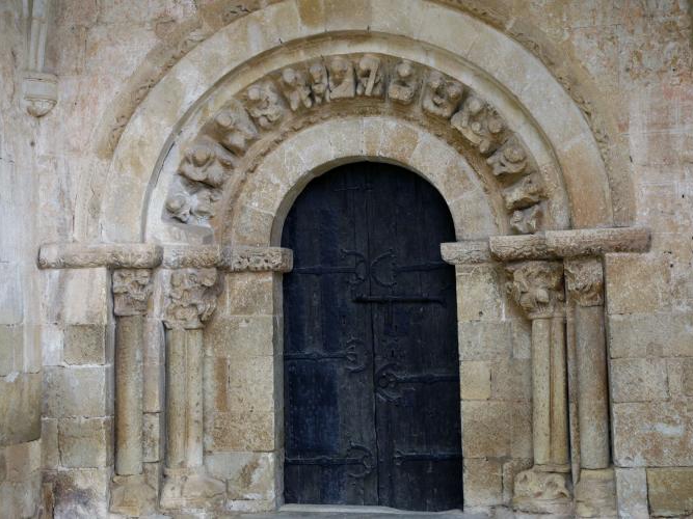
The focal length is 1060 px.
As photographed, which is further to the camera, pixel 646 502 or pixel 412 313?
pixel 412 313

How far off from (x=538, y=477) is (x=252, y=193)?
2398mm

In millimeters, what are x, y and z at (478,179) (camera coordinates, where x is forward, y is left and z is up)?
(6273, -781, 477)

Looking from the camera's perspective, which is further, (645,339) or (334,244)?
(334,244)

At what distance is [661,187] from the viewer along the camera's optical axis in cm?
568

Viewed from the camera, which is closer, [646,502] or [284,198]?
[646,502]

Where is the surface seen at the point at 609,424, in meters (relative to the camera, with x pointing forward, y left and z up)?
(5.71, -1.42, -0.89)

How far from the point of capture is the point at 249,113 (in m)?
6.44

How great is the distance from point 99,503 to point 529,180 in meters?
3.08

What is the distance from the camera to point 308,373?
6665 millimetres

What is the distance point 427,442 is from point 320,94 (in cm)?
221

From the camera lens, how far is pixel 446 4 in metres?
6.05

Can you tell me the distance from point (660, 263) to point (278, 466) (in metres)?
2.58

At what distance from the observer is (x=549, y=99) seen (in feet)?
19.3

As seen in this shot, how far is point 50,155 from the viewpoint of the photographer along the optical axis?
250 inches

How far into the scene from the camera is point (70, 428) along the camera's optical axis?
613 centimetres

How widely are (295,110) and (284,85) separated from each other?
0.53 ft

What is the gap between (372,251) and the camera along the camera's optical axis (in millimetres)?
6615

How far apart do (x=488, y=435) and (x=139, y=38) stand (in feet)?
10.2

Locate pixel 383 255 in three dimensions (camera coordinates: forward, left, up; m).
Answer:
(6.59, -0.23, 0.02)

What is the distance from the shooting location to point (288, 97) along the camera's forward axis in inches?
252
